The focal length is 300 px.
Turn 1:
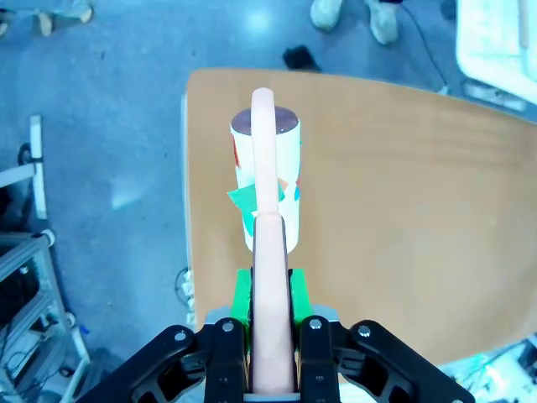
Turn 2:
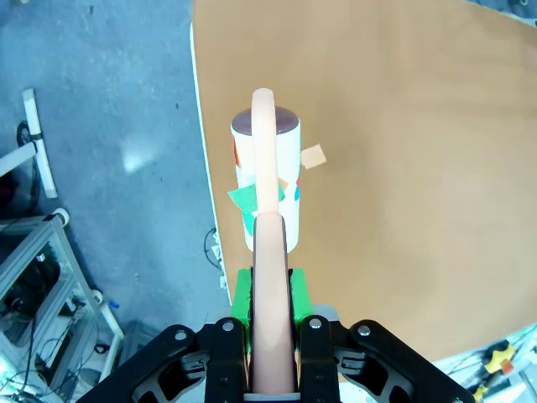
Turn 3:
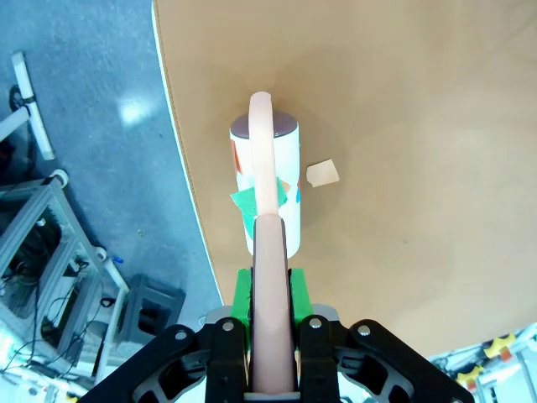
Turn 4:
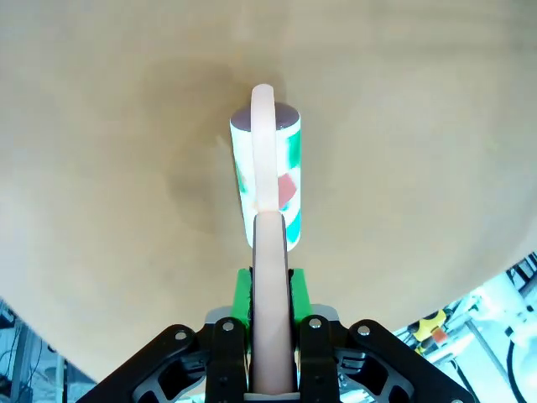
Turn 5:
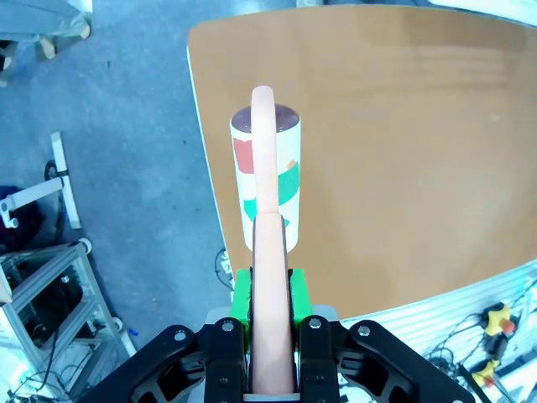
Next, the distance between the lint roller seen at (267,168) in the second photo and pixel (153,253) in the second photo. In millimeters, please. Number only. 1344
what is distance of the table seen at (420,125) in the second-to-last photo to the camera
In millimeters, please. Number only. 238
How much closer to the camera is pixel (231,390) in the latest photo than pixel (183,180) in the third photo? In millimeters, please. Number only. 1162
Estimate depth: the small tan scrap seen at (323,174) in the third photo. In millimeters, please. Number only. 230
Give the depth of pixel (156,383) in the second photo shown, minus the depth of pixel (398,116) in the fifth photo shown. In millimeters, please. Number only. -401
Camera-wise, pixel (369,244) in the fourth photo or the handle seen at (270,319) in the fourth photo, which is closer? handle seen at (270,319) in the fourth photo
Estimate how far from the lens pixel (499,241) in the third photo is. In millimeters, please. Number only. 282
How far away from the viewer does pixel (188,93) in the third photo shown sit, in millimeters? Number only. 188
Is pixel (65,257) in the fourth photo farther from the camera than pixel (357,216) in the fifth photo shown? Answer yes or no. no
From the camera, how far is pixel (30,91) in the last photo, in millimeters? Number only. 1186
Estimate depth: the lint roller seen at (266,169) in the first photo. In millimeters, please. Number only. 141
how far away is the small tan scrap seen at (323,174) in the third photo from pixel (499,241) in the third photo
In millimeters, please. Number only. 245
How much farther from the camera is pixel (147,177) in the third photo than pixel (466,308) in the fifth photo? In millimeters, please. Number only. 514
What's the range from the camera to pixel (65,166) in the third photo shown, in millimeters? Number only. 1165
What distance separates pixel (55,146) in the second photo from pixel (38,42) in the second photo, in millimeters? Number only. 474
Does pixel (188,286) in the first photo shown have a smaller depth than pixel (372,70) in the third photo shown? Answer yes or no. no
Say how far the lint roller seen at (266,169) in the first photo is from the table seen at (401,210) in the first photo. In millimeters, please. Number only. 399
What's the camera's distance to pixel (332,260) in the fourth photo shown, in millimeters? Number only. 313
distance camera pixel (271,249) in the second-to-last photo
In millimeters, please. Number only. 137
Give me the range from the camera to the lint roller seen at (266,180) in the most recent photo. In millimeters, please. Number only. 144
